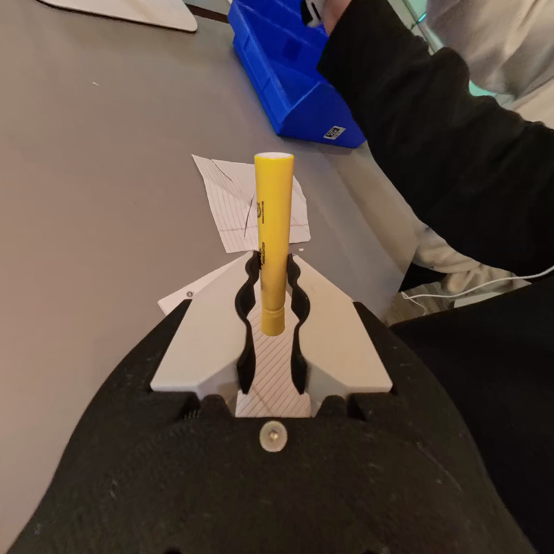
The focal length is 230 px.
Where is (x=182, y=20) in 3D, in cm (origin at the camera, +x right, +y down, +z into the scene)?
(-13.9, -37.8, 34.6)

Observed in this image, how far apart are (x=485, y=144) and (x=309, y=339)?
1.025ft

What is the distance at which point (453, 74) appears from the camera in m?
0.237

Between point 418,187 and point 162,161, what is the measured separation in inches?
12.19

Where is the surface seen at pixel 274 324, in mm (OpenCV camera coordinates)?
(-2, 32, 160)

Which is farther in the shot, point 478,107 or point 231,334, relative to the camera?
point 478,107

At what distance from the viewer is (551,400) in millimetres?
161

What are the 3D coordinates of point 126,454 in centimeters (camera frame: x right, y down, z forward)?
(-3.2, 3.8, 5.0)

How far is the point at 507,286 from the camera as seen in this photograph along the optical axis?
2.533 feet

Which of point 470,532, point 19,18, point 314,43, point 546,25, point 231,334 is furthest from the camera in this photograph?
point 314,43

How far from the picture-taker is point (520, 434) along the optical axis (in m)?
0.162

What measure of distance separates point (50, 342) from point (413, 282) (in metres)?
1.021

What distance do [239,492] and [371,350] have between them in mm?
51

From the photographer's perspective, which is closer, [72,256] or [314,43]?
[72,256]

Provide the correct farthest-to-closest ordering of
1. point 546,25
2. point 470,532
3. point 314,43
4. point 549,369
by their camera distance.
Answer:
point 314,43
point 546,25
point 549,369
point 470,532

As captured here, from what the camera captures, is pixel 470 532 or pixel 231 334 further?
pixel 231 334

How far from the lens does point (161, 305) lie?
0.204 metres

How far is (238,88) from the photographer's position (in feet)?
1.237

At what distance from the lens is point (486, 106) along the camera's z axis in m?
0.235

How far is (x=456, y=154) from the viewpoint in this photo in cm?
26.0

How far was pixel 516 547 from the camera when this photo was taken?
0.040 m

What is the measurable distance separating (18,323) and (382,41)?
411mm

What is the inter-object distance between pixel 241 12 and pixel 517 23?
14.33 inches
